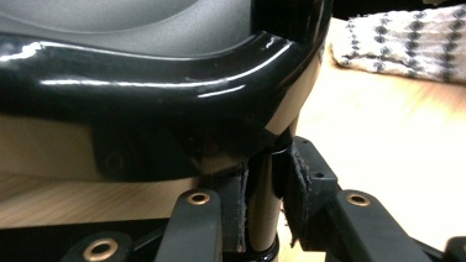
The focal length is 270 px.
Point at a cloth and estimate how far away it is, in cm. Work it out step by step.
Position in the image: (412, 41)
Opposite edges: (412, 11), (419, 78)
Size in the image = √((419 − 412)² + (78 − 11)²) = 67 px
Real size ≈ 7.0 cm
Depth = focal length × real size ÷ size in the image = 270 × 7.0 ÷ 67 = 28.2 cm
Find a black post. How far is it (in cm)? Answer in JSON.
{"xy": [262, 198], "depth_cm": 9.1}
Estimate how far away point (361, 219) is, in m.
0.06
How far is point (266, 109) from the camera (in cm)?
6.0
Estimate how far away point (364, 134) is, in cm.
21.3
